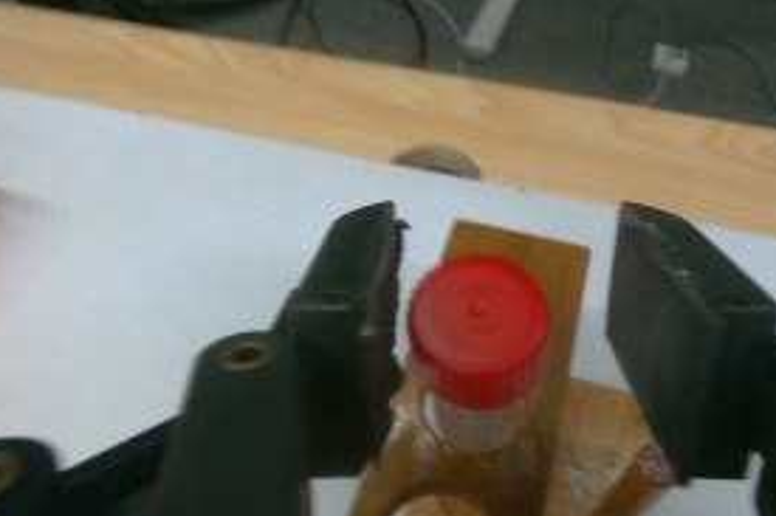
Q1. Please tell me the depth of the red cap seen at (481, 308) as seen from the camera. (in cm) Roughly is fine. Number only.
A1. 9

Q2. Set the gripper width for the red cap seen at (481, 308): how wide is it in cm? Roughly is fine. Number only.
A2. 2

